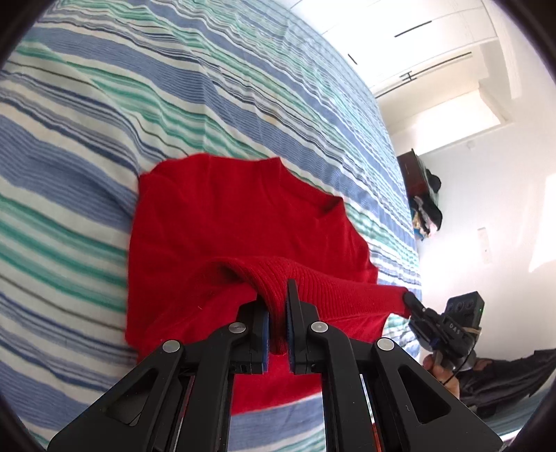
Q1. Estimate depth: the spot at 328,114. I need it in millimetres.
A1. The spot at 328,114 lies at roughly 458 millimetres from the camera.

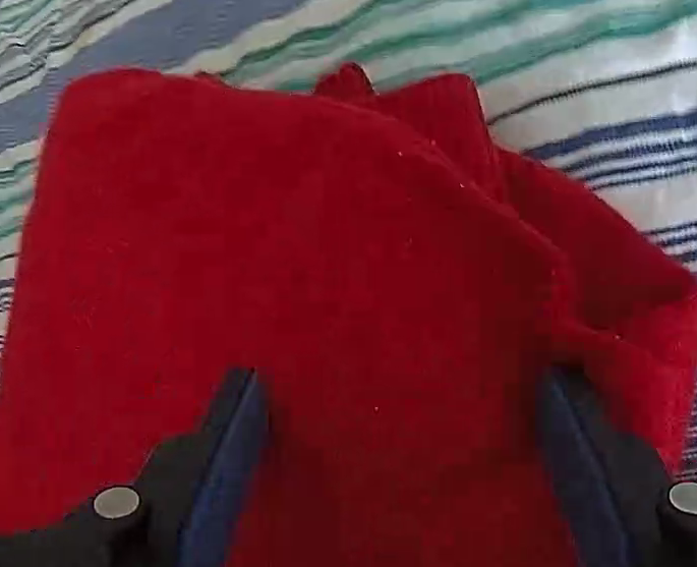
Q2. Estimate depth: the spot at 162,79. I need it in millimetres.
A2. The spot at 162,79 lies at roughly 187 millimetres from the camera.

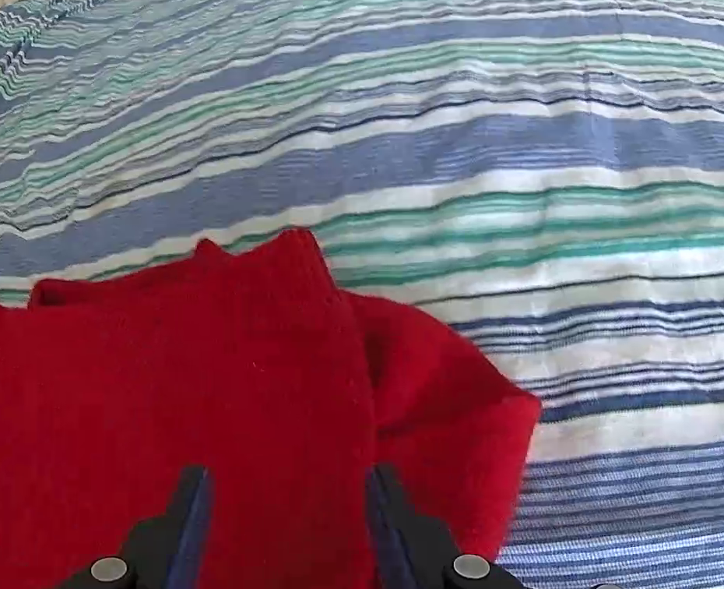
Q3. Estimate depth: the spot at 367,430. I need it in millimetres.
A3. The spot at 367,430 lies at roughly 148 millimetres from the camera.

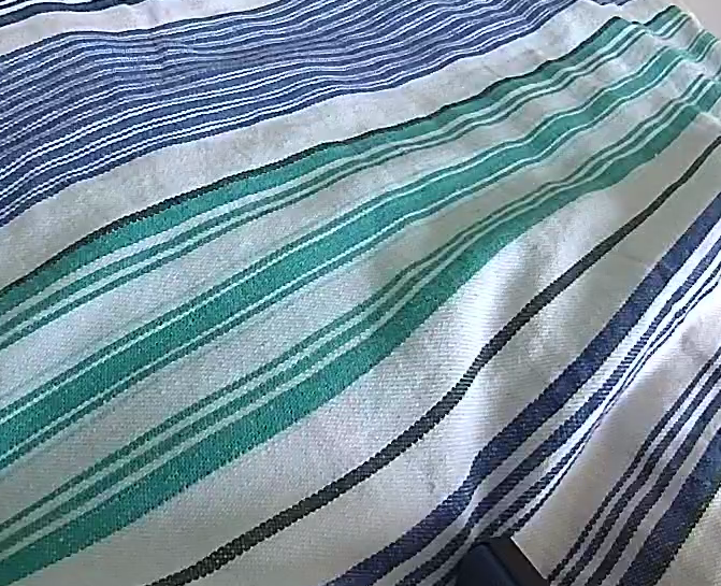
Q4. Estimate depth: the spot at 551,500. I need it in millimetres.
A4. The spot at 551,500 lies at roughly 101 millimetres from the camera.

